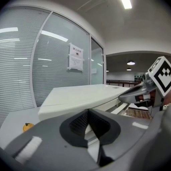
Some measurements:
From this vantage point, how far off is the spot at <84, 74>?
Looks like 103.8 centimeters.
How much greater is the camera distance to the oven near <79, 97> than to the spot at <67, 101>?
It's 2.1 centimeters farther away.
Does the spot at <53, 55> fall at a range of less than 86 centimeters from the camera? Write 1 for yes and 0 for no.
1
How far is the oven near <79, 97> located from the spot at <47, 104>?
Around 8.6 centimeters.
Which one's nearer, the spot at <86, 86> or the spot at <91, 57>?
the spot at <86, 86>
The spot at <47, 104> is how far from the camera?
About 10.3 centimeters.
Checking: how far is the spot at <80, 107> from my camera right now?
Maybe 10.9 centimeters.
What's the 3D distance the spot at <84, 74> to the spot at <53, 55>?
Around 66.7 centimeters.
